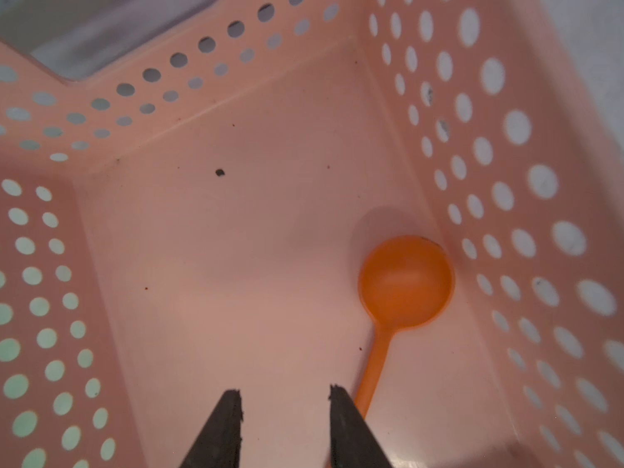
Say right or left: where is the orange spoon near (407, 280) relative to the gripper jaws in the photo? Right
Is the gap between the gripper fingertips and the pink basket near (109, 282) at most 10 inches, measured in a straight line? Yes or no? Yes
